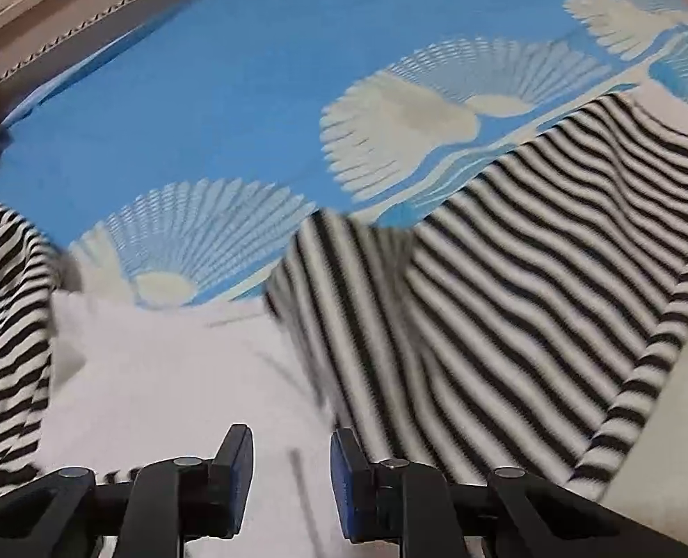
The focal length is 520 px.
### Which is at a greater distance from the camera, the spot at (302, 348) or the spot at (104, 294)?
The spot at (104, 294) is further.

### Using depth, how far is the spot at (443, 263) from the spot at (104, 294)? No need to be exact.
approx 248mm

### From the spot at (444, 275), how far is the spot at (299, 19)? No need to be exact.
approx 466mm

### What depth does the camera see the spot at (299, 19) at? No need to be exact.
About 599mm.

